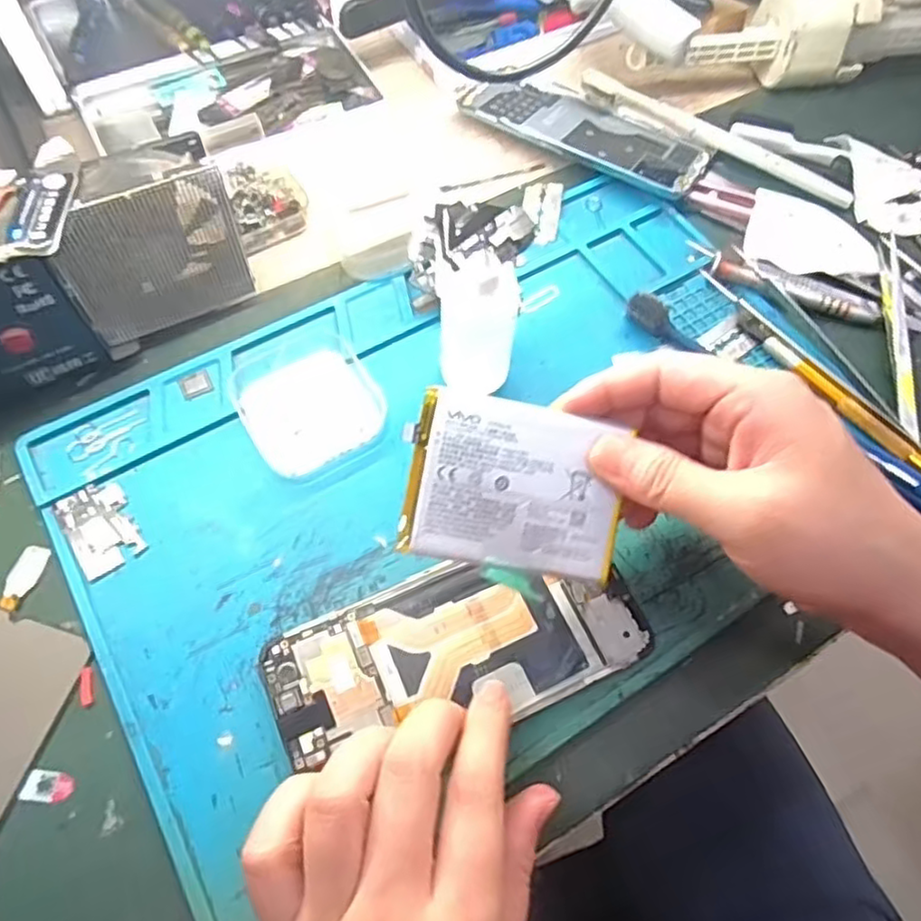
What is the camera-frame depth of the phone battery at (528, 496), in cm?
25.6
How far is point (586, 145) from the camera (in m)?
0.422
